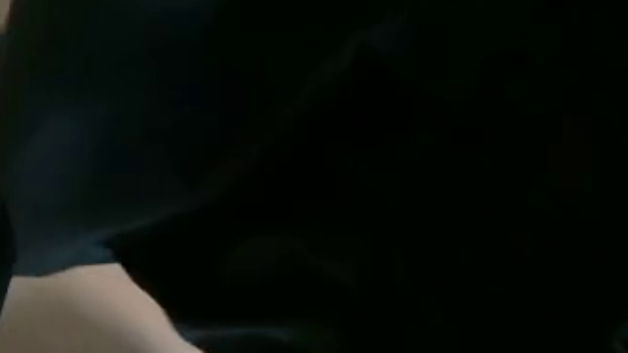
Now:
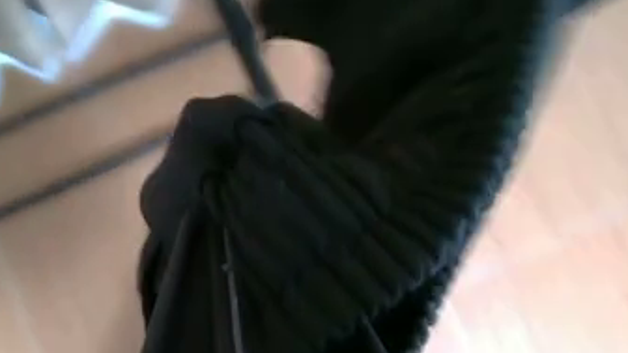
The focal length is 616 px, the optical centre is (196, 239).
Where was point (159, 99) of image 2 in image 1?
out of view
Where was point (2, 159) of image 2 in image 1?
out of view
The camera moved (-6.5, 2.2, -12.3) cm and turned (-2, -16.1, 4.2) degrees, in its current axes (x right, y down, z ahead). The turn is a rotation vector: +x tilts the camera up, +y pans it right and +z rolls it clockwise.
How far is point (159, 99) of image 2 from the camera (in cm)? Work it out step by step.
Same point in image 1: out of view, so can't triangulate
Estimated depth ≈ 132.0 cm
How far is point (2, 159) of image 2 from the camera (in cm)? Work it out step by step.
Same point in image 1: out of view, so can't triangulate
Estimated depth ≈ 130.1 cm
